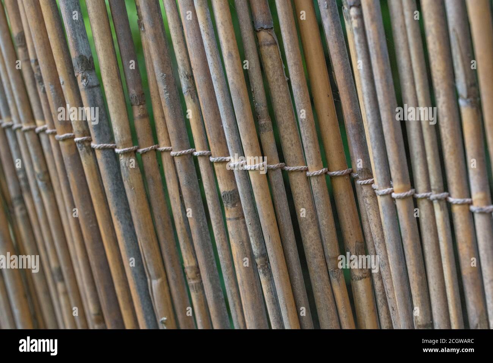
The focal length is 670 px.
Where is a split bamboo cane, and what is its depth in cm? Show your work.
Position in the image: (176, 197)
Edge pixels: (137, 10), (203, 328)
Apparent span = √((203 − 137)² + (328 − 10)²) = 325 px
True span ≈ 19.0 cm
Depth = focal length × true span / apparent span = 670 × 19.0 / 325 = 39.2 cm
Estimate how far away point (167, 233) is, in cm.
39.9
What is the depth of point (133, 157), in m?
0.393
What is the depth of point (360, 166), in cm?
35.6
